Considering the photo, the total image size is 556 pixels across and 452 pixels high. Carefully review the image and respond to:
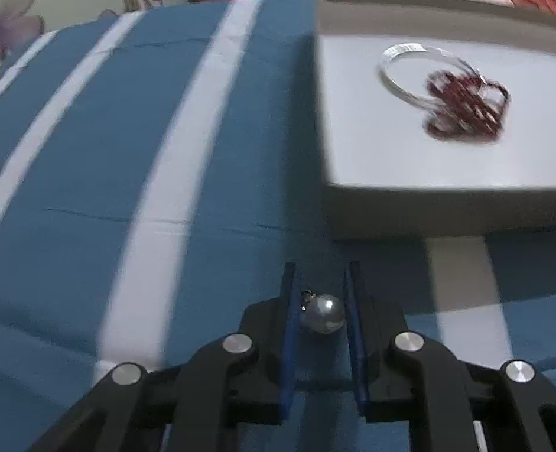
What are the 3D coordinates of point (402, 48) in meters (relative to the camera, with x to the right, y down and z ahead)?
(0.088, -0.127, 0.228)

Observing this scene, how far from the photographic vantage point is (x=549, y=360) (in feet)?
0.35

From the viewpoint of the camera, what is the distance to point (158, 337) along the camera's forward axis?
5.18 inches

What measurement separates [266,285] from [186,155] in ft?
0.28

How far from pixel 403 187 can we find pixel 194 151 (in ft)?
0.38

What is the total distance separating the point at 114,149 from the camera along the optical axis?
196 millimetres

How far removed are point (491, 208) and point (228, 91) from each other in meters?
0.17

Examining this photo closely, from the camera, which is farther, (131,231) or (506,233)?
(131,231)

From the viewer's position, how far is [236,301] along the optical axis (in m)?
0.14

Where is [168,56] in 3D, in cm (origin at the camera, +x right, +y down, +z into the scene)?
(-9.0, -12.9, 25.4)

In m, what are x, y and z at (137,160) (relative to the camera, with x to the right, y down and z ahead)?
(-0.079, -0.034, 0.188)

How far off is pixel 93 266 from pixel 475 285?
16.6 centimetres

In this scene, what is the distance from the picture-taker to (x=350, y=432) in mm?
106

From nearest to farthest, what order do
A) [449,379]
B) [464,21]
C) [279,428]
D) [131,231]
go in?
[449,379]
[279,428]
[131,231]
[464,21]

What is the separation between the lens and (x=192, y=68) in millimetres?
238

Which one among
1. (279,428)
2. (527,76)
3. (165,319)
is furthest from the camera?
(527,76)

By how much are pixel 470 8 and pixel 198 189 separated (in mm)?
257

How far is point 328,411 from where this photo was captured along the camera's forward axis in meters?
0.11

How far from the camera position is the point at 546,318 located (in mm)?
116

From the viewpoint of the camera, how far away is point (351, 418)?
109mm

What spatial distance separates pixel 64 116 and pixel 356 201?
22.2 cm

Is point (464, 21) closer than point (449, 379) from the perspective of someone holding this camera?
No

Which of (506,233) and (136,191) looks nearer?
(506,233)
